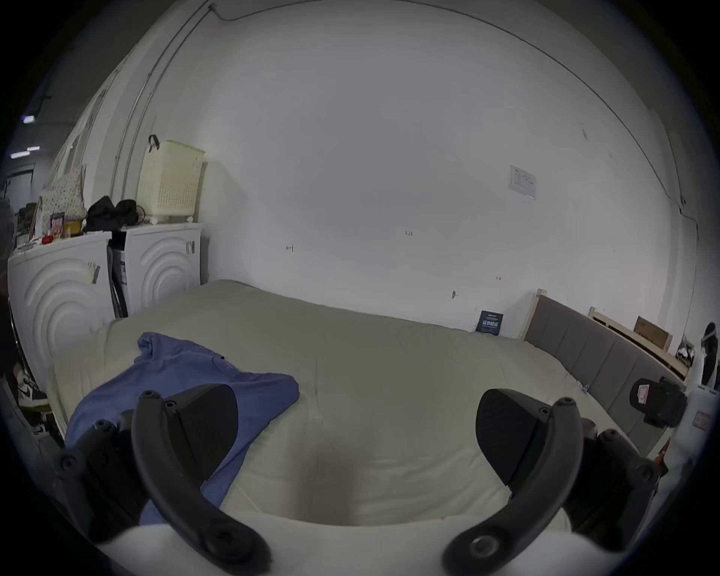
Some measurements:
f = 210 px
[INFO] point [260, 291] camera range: 45 inches
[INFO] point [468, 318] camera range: 47 inches
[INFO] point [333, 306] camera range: 48 inches
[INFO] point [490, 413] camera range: 3 inches
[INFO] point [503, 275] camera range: 44 inches
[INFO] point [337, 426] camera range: 16 inches
